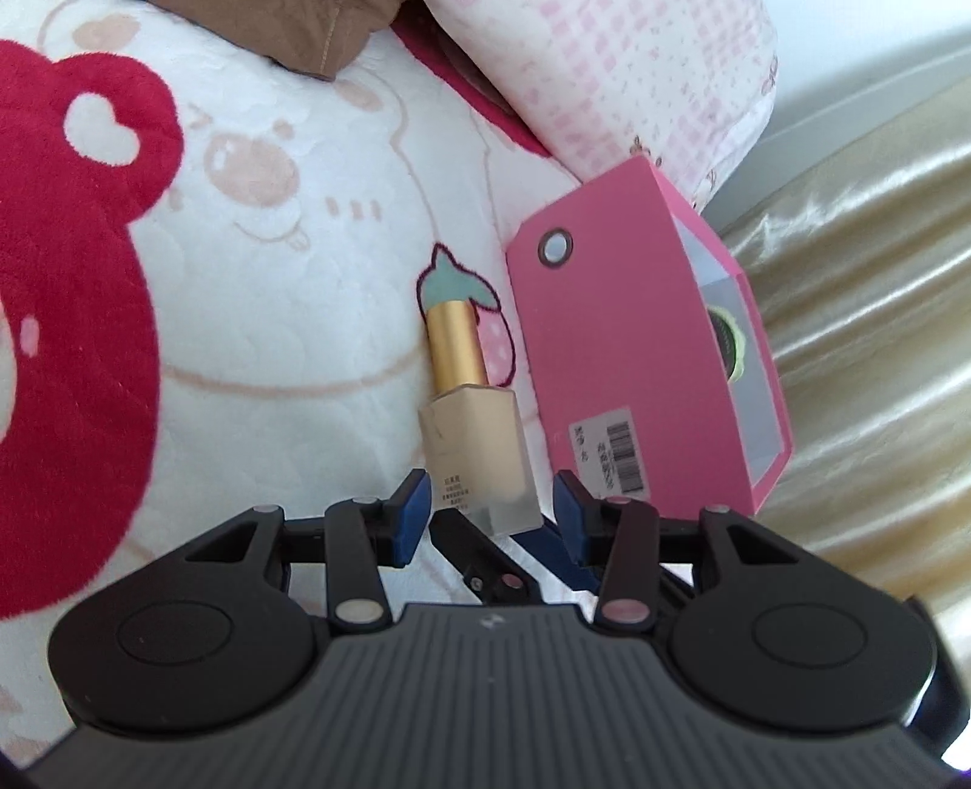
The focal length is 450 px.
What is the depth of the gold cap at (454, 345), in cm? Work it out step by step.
True size ~ 2.2 cm
Edges: (430, 350), (479, 341)
Size in the image = sqrt((479 - 430)**2 + (350 - 341)**2) = 50 px
Distance from the camera = focal length * true size / size in the image = 450 * 2.2 / 50 = 19.8 cm
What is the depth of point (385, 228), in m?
0.211
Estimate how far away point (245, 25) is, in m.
0.149
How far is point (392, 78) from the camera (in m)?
0.244
